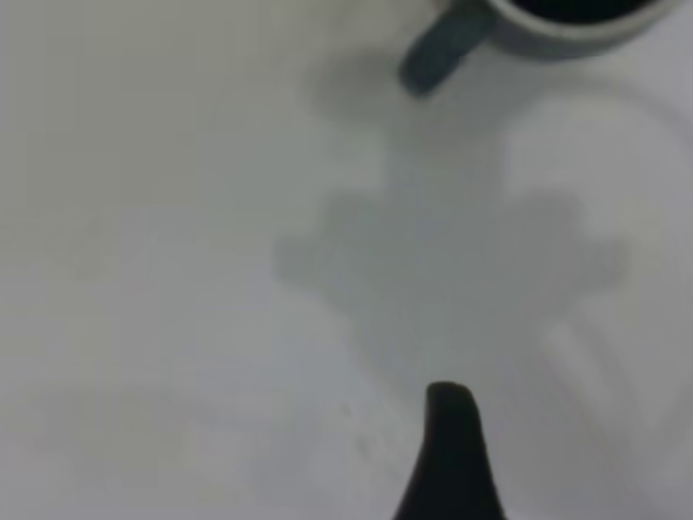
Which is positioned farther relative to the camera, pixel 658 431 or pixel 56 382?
pixel 56 382

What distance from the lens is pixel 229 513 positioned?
1.334ft

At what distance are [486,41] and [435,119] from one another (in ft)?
0.13

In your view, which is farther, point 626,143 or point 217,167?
point 217,167

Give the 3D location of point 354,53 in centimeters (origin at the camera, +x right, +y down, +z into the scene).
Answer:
(0.4, -9.6, 33.5)

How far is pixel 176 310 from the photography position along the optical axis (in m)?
0.38

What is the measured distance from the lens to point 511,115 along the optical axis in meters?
0.33

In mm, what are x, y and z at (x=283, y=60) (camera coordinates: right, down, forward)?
(-29, -94, 341)

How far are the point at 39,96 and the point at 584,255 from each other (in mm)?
278

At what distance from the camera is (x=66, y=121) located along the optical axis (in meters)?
0.36

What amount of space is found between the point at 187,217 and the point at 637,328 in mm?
228

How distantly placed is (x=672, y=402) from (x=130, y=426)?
0.933 ft

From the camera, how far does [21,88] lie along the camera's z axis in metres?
0.36

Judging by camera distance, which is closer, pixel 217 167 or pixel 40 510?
pixel 217 167

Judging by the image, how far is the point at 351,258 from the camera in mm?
359

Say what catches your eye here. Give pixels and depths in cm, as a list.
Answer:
- cup (552,11): 31.0 cm

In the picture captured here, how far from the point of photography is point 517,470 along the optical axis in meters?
0.37

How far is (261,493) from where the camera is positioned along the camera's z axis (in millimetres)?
400
